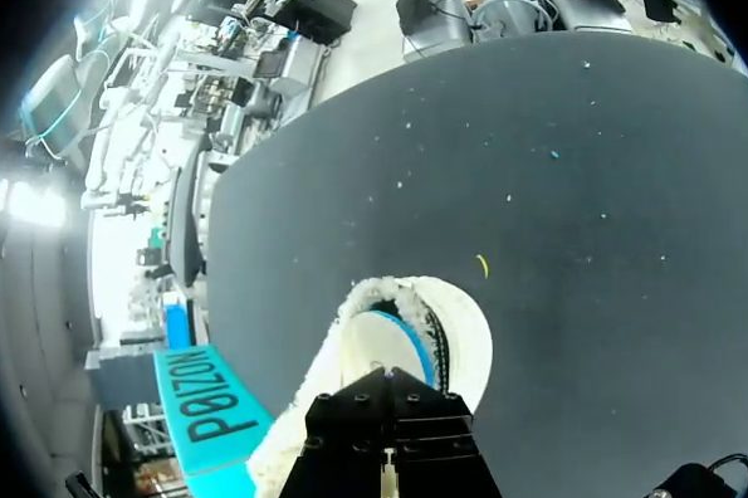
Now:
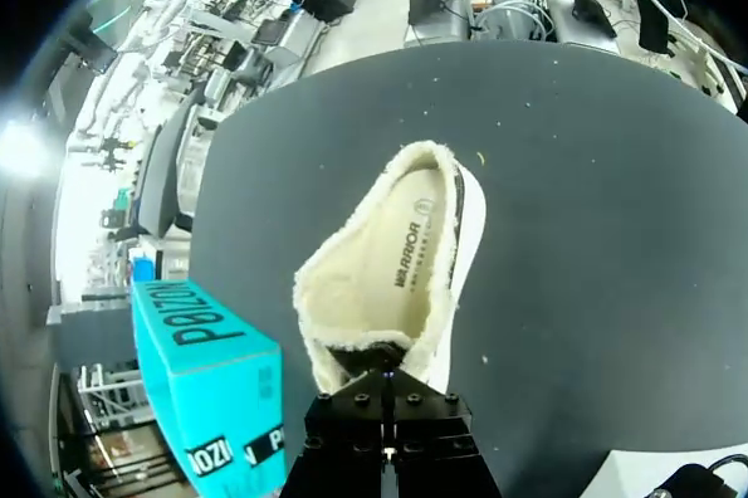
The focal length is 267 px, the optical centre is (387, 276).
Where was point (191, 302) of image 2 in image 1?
[209, 380]
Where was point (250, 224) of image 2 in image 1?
[249, 310]
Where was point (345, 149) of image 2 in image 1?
[318, 240]
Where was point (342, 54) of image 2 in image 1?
[348, 76]
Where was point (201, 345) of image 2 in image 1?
[213, 442]
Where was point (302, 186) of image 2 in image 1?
[284, 282]
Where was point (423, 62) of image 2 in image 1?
[396, 101]
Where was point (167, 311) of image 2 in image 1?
[184, 394]
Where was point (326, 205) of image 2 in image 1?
[308, 311]
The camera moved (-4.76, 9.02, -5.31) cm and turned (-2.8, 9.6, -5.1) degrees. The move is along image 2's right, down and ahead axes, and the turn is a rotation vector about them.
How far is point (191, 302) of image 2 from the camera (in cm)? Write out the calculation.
Same point in image 1: (209, 380)
Lens distortion: too large to triangulate
Depth ≈ 36.9 cm
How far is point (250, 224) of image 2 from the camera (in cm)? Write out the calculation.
Same point in image 1: (249, 310)
Lens distortion: too large to triangulate
Depth ≈ 35.3 cm
